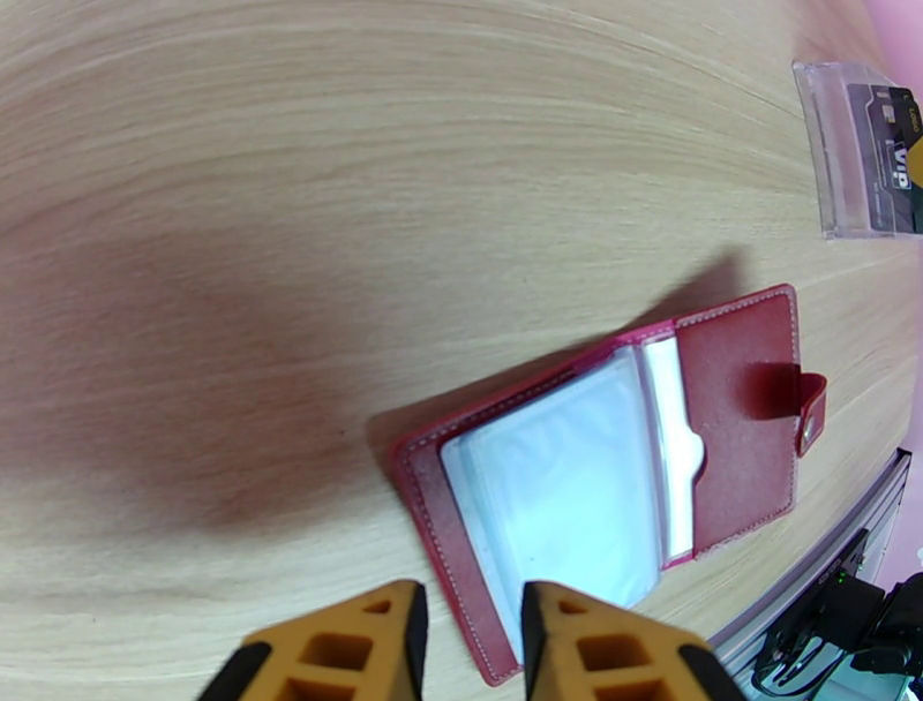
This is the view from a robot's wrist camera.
1. Where is the wallet at x=652, y=449 left-right relative to the gripper fingers, and how far?
A. left by 5.9 cm
B. right by 5.9 cm
B.
2. If we only count the gripper's forward direction, how far is the wallet at x=652, y=449 from the fingertips?
A. 6.2 cm
B. 2.9 cm
A.
